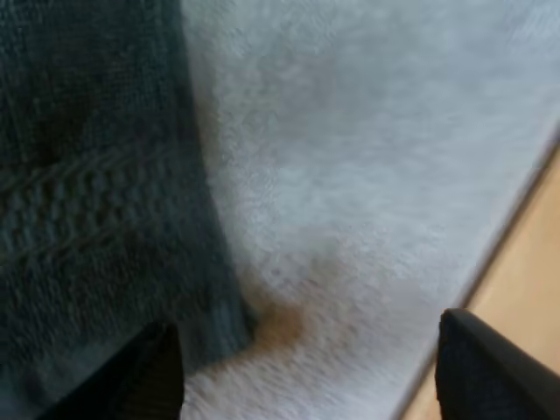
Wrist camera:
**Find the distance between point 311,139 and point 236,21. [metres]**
0.041 meters

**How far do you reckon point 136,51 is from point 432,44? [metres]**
0.095 meters

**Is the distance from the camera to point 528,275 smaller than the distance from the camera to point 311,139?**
no

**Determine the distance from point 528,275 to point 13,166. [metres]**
0.175 meters

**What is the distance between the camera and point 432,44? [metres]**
0.177 meters

